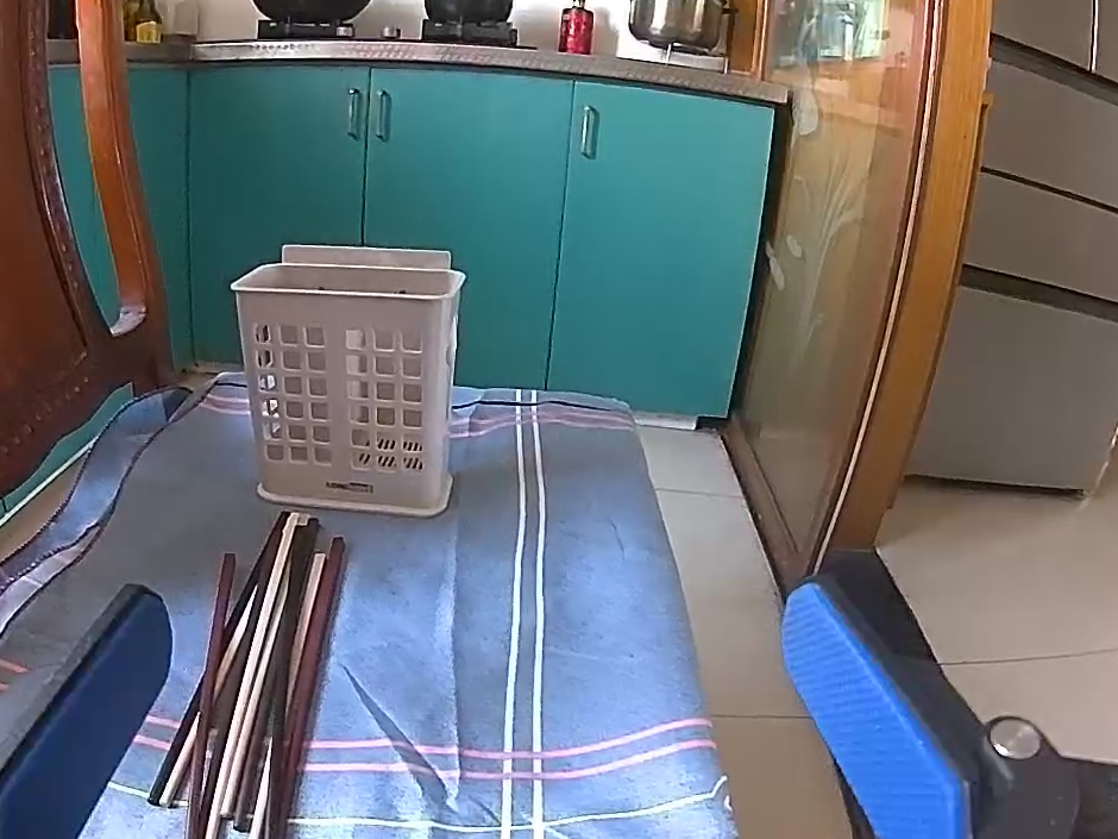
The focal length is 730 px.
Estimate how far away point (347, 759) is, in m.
0.298
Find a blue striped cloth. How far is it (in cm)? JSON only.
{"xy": [514, 763], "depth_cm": 29.9}
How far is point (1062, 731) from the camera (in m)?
0.774
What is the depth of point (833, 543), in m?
1.012
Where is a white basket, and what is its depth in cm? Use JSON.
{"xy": [349, 339], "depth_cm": 45.5}
